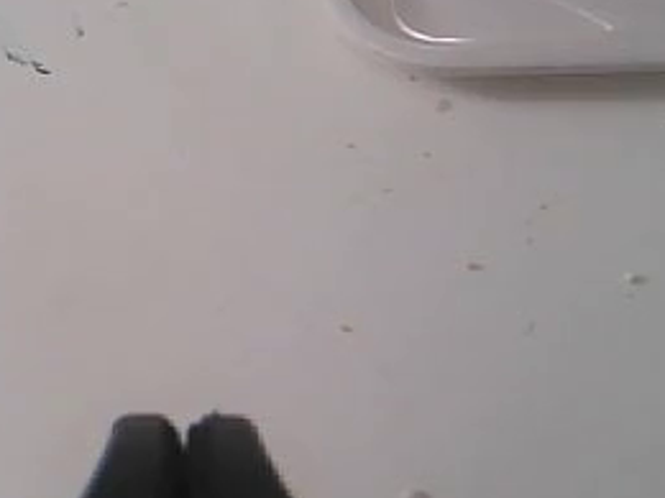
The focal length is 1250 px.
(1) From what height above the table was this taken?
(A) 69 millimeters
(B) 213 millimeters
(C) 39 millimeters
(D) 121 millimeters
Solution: B
